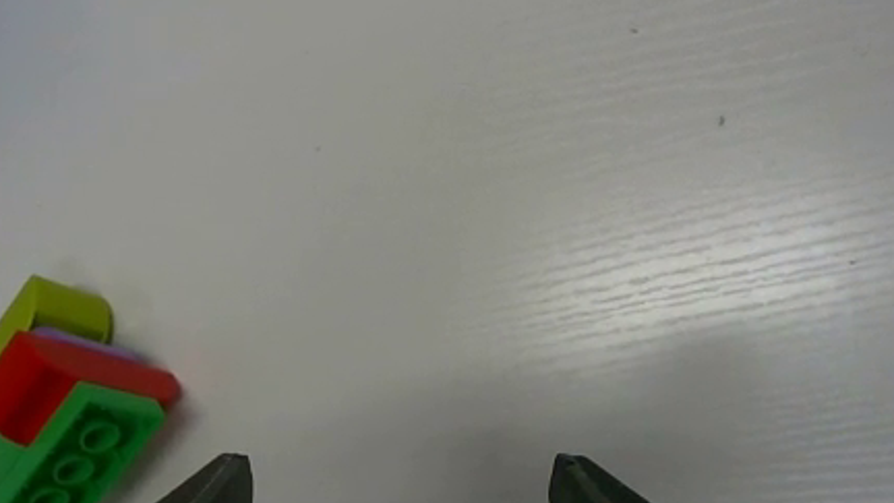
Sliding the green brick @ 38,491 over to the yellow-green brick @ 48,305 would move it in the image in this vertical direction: up.
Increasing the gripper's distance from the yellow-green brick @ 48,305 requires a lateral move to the right.
